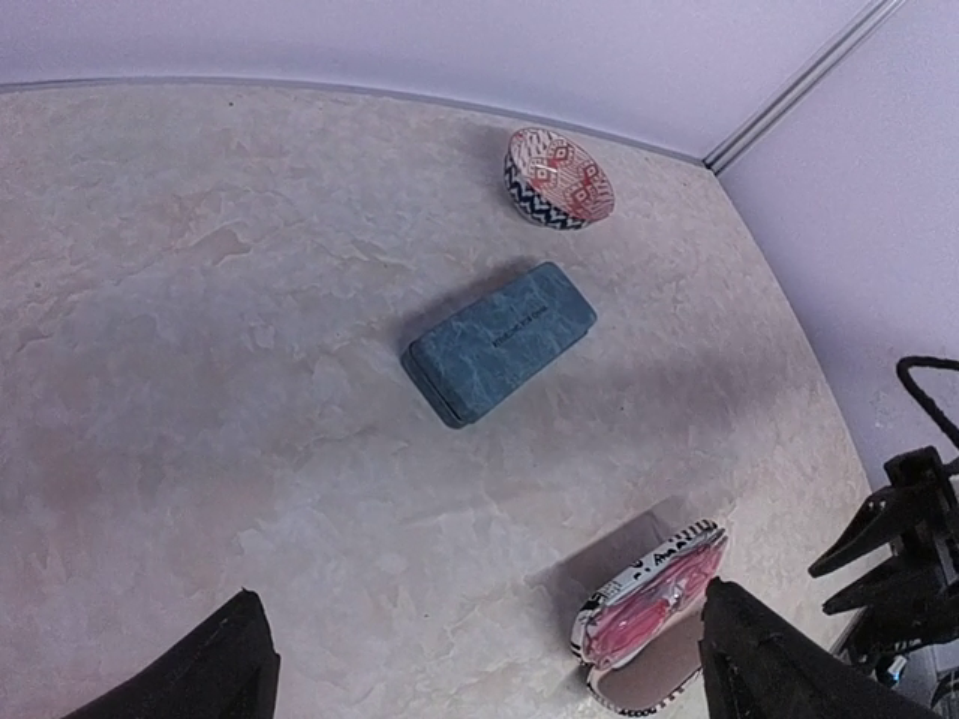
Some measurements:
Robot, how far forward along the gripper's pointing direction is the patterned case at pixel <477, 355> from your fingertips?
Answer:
The patterned case at pixel <477, 355> is 25.7 centimeters ahead.
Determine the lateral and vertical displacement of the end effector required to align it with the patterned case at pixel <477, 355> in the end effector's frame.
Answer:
To line the gripper up with the patterned case at pixel <477, 355> in its own frame, it should move 0.2 centimeters left and 6.5 centimeters down.
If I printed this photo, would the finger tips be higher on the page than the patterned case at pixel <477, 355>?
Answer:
No.
